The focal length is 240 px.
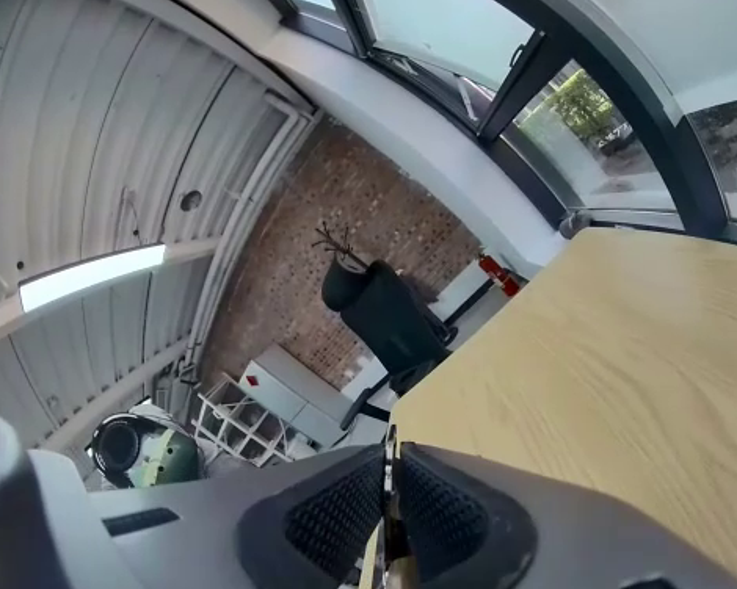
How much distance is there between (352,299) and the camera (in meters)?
1.061

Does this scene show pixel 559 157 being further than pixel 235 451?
No

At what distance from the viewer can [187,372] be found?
3.337m

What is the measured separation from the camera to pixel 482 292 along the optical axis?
2.457 m

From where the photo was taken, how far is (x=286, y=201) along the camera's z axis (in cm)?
263.9

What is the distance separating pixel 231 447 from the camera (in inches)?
129.11

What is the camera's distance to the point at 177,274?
8.418ft

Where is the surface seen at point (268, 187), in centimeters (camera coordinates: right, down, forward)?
(-109.9, -119.3, 248.9)

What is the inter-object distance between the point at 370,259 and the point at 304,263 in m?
0.785

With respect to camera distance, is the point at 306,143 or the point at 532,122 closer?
the point at 532,122

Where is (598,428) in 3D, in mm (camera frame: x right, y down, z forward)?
(210, 118, 138)

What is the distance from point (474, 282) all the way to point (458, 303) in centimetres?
28.7

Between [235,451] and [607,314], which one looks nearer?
[607,314]

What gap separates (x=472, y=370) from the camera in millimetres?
391

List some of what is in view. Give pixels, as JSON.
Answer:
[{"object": "table", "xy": [676, 395]}, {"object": "clip", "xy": [388, 478]}]

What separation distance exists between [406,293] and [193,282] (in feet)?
10.874

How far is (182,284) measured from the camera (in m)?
2.749

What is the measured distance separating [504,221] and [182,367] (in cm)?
455.5
